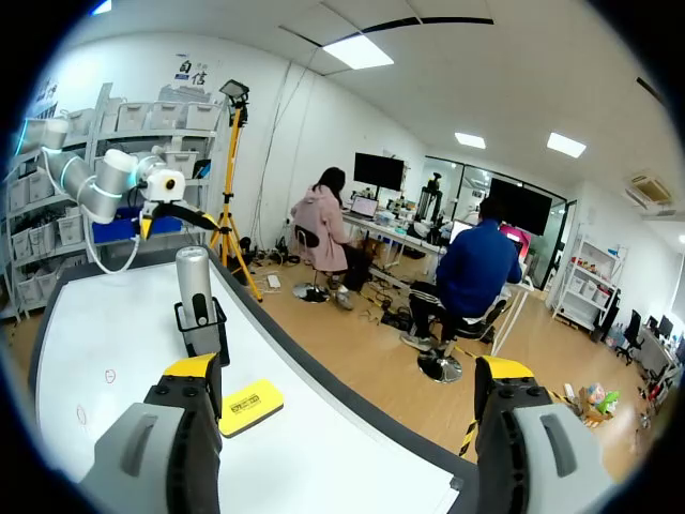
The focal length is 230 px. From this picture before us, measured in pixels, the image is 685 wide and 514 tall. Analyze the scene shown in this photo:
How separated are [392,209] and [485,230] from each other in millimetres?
1513

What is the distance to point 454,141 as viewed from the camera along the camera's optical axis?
4182 mm

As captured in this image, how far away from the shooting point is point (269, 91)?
6.720ft

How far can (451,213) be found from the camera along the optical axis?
530.7cm

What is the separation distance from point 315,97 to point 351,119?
2.683ft

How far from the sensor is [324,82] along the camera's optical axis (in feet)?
8.327

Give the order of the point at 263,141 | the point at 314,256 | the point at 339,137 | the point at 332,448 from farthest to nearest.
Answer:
the point at 339,137, the point at 263,141, the point at 314,256, the point at 332,448

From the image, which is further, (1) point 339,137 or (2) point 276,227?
(1) point 339,137

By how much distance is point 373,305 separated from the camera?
7.179ft

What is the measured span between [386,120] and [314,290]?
368.3 cm

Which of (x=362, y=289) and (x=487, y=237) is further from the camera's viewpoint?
(x=362, y=289)

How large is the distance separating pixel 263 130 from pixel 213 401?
289.0 centimetres

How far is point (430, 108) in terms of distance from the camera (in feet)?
9.721

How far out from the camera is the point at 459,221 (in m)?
1.789

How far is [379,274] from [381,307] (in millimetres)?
431

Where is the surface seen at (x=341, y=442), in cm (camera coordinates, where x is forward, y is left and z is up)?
(23.6, 0.8, -24.6)

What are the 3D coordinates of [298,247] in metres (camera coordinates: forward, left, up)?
(1.853, 0.418, 0.120)

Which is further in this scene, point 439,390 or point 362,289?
point 362,289

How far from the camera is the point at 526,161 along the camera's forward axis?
3360mm

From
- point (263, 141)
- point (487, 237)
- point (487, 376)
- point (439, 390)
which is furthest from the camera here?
point (263, 141)

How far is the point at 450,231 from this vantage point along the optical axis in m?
1.812

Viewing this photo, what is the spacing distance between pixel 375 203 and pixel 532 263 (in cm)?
431.2

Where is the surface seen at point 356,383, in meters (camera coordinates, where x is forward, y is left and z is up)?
(1.245, -0.054, -0.747)
